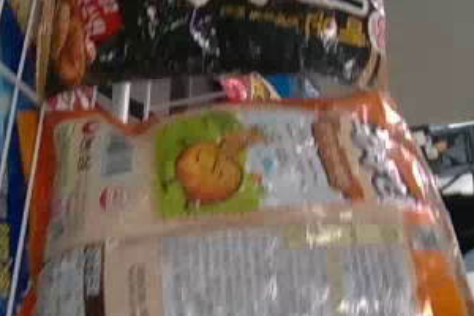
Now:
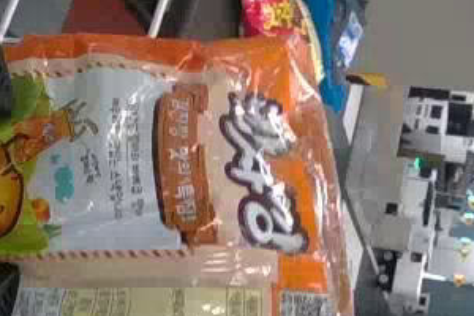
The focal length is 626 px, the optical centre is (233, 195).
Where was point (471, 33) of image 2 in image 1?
[407, 75]
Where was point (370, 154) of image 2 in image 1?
hidden
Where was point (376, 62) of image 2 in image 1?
hidden
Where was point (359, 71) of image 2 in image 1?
hidden
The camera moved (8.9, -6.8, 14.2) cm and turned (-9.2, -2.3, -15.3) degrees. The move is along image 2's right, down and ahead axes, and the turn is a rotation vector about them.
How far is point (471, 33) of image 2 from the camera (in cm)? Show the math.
In image 1: (407, 75)
Lens distortion: small
Without the rotation = (407, 75) rotated by (9.2, 2.3, 15.3) degrees = (482, 23)
Parallax in x = 482 − 471 = 11 px
Pixels from centre = 482 − 233 = 249 px
Depth = (focal length × move right − pixels from centre × move ahead) ÷ parallax = (626 × 8.9 − 249 × 14.2) ÷ 11 = (5571.4 − 3535.8) ÷ 11 = 2035.6 ÷ 11 = 185.1 cm
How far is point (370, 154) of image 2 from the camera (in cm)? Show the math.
In image 1: hidden, so can't triangulate
Depth ≈ 657.5 cm
